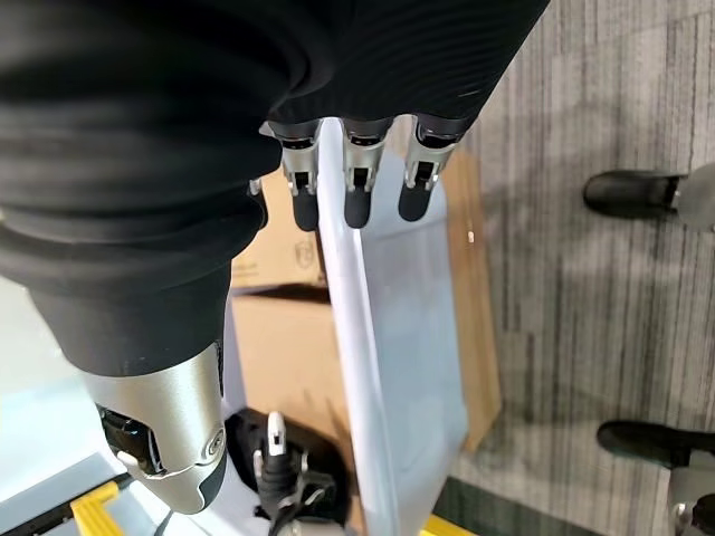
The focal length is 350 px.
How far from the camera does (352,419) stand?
334 millimetres

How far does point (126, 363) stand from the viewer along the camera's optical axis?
0.08 metres

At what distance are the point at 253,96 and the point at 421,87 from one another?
0.146ft

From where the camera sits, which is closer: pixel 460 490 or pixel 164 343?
pixel 164 343

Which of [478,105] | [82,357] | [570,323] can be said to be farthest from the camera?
[570,323]

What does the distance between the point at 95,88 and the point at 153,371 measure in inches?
2.28

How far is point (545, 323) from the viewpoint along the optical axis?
0.64 metres

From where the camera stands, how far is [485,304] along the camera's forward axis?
67.5 cm

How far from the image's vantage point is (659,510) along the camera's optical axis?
58.0 cm

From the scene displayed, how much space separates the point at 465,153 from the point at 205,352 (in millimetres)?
644

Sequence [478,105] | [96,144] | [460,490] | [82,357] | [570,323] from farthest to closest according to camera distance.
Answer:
[460,490] > [570,323] > [478,105] > [82,357] > [96,144]

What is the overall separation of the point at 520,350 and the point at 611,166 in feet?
1.13

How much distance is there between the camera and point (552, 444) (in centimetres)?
67.7

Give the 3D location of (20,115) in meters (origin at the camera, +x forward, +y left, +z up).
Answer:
(0.047, 0.043, 0.023)

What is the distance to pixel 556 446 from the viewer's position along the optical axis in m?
0.67

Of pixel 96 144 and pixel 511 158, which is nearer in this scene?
pixel 96 144

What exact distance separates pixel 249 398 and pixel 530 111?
2.217 feet

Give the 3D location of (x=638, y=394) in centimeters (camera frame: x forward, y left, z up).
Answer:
(57.4, -48.9, -17.9)

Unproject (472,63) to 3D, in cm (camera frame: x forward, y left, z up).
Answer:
(7.7, -2.9, 4.9)

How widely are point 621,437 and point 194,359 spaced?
74.3 centimetres

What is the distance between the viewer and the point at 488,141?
2.128ft

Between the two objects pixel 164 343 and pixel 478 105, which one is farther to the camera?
pixel 478 105

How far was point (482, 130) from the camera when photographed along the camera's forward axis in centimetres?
65.3
